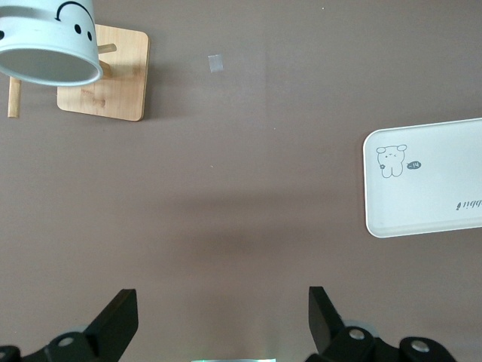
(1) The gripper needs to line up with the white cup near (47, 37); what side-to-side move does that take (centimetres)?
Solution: 16.6 cm left.
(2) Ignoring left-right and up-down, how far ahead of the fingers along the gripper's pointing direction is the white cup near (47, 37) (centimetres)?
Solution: 11.3 cm from the fingertips.
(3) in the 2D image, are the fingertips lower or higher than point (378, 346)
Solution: In the 2D image, the fingertips appear higher than point (378, 346).
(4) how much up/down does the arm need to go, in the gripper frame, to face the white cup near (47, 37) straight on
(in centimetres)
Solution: The white cup near (47, 37) is 18.6 cm up.
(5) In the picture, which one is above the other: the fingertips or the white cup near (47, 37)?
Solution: The white cup near (47, 37) appears above the fingertips in the picture.
